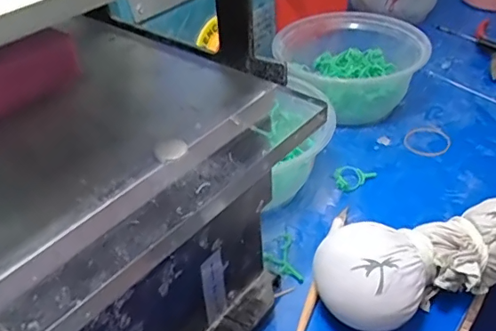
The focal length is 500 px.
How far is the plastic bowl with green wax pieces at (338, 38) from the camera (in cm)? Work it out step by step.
Opposite edges: (271, 50), (432, 50)
Real size ≈ 14.9 cm
Size in pixels = 432 - 271 = 161 px
Distance = focal length * real size / size in pixels = 500 * 14.9 / 161 = 46.3 cm
